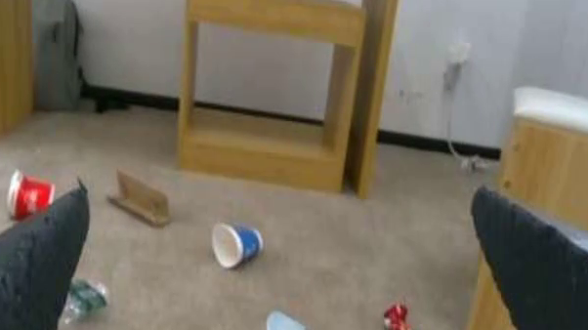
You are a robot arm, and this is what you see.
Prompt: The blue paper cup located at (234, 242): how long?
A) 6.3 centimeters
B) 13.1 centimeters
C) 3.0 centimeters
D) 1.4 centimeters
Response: B

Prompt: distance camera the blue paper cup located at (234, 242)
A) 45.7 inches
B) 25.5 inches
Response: A

